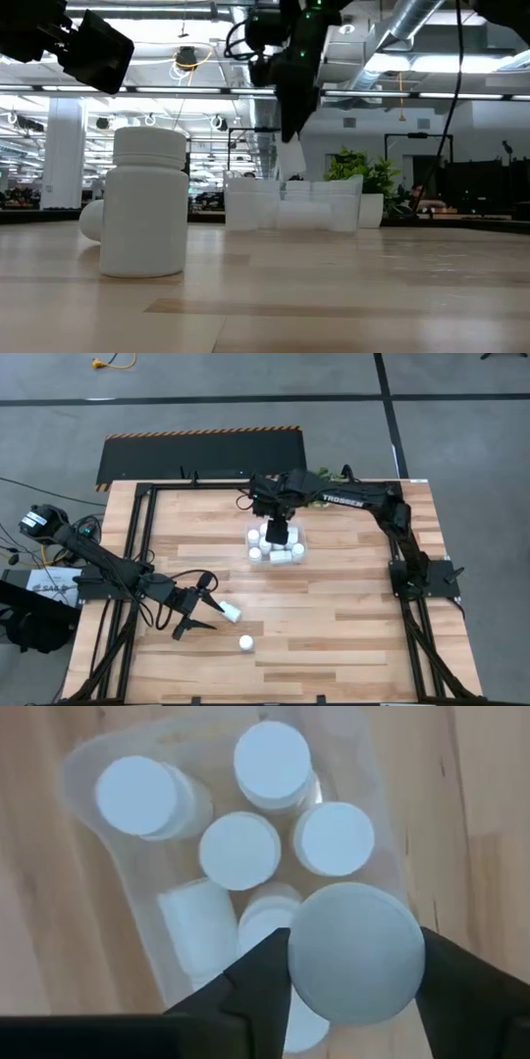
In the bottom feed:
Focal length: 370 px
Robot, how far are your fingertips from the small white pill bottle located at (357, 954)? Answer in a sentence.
Measured from the fingertips, the small white pill bottle located at (357, 954) is 0.018 m away.

